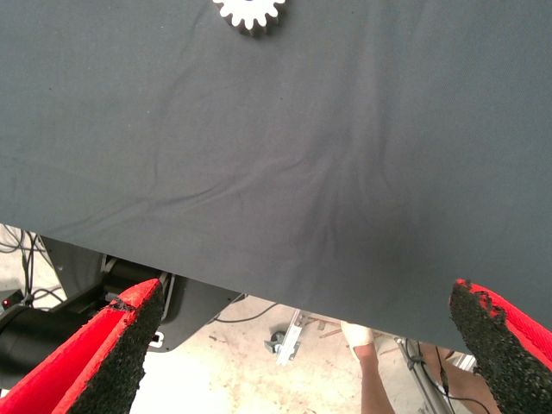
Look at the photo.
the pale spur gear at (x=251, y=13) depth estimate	24.5 centimetres.
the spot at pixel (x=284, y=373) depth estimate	138.9 centimetres.
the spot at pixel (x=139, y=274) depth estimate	88.3 centimetres.
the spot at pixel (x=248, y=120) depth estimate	28.2 centimetres.
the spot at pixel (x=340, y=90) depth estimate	27.3 centimetres.
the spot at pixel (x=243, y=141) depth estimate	28.6 centimetres.
